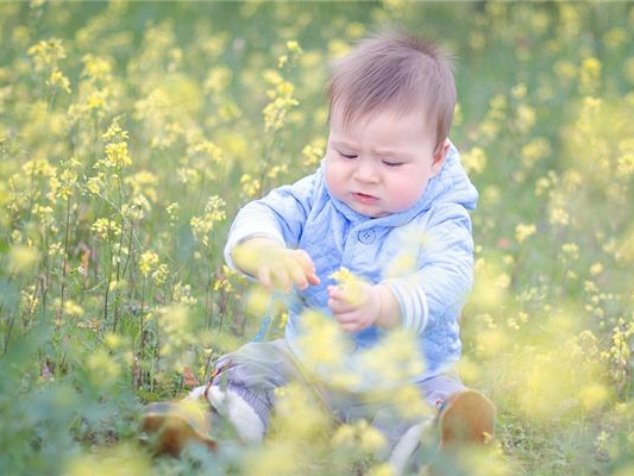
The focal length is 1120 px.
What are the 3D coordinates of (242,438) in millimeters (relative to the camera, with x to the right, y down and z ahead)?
(-198, 529, 2951)

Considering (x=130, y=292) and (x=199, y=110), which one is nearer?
(x=130, y=292)

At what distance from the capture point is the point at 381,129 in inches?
119

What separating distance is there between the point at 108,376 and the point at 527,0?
27.1ft

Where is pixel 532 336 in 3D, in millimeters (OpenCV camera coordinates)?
(780, 356, 4040)

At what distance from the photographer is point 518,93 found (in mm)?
6271

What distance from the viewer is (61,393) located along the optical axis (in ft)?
8.36

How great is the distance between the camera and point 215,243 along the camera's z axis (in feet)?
13.7

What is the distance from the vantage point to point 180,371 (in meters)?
3.30

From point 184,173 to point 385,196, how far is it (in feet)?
4.24

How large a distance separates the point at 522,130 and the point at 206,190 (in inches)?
88.1

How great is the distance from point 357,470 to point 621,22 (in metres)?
7.53

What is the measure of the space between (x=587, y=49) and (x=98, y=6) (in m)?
3.79

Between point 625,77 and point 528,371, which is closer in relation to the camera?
point 528,371

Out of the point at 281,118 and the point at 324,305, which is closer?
the point at 324,305

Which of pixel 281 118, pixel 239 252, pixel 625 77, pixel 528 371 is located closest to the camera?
pixel 239 252

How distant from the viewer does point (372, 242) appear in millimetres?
3184

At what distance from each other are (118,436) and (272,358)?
1.64 ft

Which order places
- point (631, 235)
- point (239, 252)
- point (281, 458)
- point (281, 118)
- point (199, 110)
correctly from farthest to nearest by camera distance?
point (199, 110)
point (631, 235)
point (281, 118)
point (239, 252)
point (281, 458)

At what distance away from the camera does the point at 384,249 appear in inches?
125

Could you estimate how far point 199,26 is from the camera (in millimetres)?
8524

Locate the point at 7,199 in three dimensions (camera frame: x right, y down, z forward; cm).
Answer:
(-93, -12, 335)

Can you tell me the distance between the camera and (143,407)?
299 centimetres
